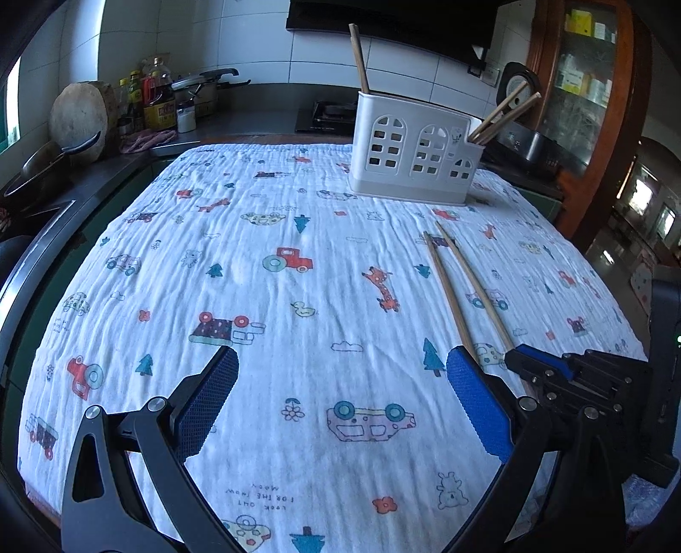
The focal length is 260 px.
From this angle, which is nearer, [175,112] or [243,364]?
[243,364]

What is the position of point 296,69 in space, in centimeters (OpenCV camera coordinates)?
(-20.3, -87.8, 85.5)

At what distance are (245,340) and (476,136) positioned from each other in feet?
1.240

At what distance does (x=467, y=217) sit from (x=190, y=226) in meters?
0.375

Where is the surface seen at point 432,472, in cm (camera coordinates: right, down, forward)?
(5.4, 12.0, 11.9)

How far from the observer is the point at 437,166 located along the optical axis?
1.087 feet

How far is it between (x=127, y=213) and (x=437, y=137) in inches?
17.26

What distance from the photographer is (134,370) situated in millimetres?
135

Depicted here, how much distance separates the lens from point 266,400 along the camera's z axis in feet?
0.476

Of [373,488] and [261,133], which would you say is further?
[261,133]

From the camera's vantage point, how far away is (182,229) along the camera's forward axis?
0.836 ft

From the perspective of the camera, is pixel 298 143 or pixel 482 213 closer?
pixel 482 213

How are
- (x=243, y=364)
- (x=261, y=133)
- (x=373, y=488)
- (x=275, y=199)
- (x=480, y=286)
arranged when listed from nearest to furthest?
(x=373, y=488) → (x=243, y=364) → (x=480, y=286) → (x=275, y=199) → (x=261, y=133)

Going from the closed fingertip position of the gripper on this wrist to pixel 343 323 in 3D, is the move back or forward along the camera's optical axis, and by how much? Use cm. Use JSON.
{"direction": "forward", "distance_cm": 6.7}

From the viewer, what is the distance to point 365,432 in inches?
5.45

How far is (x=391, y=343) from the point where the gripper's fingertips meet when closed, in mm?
70

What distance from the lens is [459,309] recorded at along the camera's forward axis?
219mm

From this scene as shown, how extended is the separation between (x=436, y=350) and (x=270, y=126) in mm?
767

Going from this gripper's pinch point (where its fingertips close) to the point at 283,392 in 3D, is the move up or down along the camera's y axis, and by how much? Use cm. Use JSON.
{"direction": "down", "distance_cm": 3.9}

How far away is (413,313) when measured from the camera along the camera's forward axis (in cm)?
21.1

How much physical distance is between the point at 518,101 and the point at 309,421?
1451 millimetres

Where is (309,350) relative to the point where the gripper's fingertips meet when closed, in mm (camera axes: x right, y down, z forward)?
(-23, 17, 46)

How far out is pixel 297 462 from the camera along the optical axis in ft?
0.391

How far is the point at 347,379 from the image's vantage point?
0.164 m

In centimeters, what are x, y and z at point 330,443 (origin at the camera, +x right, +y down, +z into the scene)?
(-0.8, 9.8, 13.0)

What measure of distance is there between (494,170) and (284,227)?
795 millimetres

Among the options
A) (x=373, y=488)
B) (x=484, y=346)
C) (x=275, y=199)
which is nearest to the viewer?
(x=373, y=488)
